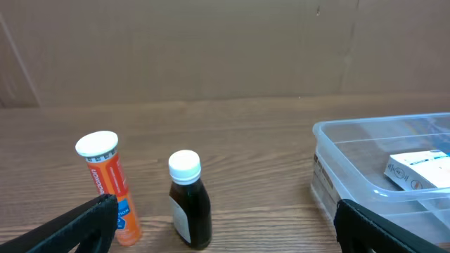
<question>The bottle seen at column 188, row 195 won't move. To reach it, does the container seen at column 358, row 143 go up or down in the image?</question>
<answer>down</answer>
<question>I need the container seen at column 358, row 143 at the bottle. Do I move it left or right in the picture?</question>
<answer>left</answer>
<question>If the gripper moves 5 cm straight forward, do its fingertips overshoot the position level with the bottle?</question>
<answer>no</answer>
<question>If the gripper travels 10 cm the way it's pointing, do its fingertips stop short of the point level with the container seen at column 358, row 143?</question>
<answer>yes</answer>
